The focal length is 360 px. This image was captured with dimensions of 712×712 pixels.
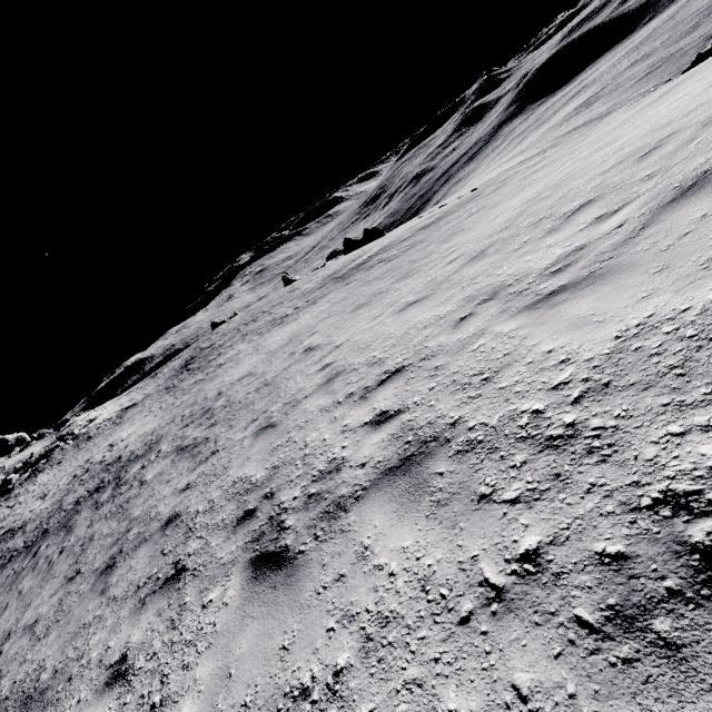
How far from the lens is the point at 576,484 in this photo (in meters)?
1.96

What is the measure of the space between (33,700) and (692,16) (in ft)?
356

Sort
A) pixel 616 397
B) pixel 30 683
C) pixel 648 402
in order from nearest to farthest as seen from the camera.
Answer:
pixel 648 402 < pixel 616 397 < pixel 30 683

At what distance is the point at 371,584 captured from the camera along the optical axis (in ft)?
8.00

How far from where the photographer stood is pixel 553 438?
2.30 m

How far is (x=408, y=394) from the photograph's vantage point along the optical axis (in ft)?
14.7

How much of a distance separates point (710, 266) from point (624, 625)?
2.55m

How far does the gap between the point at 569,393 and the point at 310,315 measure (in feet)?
51.2

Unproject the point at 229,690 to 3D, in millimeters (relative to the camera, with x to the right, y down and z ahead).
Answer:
(-917, 2427, 2584)

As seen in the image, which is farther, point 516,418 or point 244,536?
point 244,536

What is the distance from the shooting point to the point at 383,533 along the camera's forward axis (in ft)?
9.04

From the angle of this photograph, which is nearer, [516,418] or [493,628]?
[493,628]

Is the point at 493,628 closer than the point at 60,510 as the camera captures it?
Yes

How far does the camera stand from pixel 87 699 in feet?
13.0

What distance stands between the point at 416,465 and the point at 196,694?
2486 millimetres

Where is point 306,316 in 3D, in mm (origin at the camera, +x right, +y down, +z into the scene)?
(-2521, -2011, 18125)

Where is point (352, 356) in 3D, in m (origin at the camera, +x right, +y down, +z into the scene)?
(-0.08, 0.01, 7.58)

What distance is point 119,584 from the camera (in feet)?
19.8

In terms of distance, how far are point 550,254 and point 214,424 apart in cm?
1052

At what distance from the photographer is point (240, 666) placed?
2.69m

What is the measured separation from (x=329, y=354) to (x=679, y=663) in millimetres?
8182

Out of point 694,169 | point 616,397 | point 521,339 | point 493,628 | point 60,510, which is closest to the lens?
point 493,628

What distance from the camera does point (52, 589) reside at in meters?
8.73
